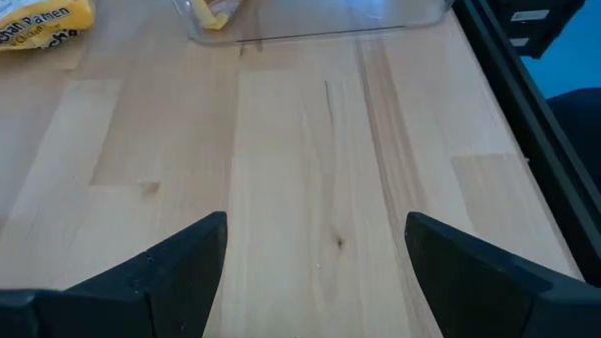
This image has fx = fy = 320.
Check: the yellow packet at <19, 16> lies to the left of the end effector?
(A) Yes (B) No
A
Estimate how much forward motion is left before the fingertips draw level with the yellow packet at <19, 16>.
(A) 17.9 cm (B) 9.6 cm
A
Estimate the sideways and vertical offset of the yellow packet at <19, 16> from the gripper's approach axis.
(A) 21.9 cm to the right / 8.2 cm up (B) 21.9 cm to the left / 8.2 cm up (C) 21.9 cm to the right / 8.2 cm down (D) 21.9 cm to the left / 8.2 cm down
B
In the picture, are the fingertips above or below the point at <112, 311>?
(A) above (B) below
A
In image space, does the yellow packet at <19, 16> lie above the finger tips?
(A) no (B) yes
B
